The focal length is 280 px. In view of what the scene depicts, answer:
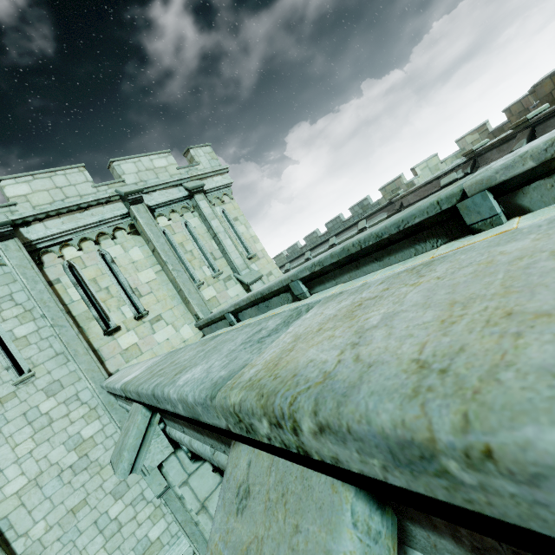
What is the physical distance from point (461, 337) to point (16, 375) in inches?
397

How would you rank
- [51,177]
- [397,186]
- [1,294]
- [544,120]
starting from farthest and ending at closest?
[397,186] → [544,120] → [51,177] → [1,294]

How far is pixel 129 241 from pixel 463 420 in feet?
36.0

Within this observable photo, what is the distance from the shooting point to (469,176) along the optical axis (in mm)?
3346

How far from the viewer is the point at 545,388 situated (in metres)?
0.33

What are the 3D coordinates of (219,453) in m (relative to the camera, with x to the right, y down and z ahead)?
(-0.42, 1.29, 2.03)

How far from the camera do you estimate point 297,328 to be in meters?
1.24

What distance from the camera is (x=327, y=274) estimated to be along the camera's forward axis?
4.91 m

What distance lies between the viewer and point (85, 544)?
6.78 meters

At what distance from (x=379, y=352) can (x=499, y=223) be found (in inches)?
125

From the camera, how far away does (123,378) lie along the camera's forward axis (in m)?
4.45

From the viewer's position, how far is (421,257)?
3512mm

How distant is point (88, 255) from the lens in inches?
352

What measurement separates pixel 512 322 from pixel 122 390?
3.98 m

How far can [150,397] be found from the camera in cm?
208

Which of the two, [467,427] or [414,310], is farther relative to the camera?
[414,310]

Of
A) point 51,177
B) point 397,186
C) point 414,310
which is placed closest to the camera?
point 414,310

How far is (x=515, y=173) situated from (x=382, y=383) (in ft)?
10.5

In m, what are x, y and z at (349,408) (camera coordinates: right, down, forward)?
(0.14, 0.25, 0.52)

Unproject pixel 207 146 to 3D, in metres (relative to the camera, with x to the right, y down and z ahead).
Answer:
(-3.18, -5.99, 12.66)

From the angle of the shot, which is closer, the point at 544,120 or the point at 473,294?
the point at 473,294

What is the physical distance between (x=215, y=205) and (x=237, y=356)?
1167 centimetres
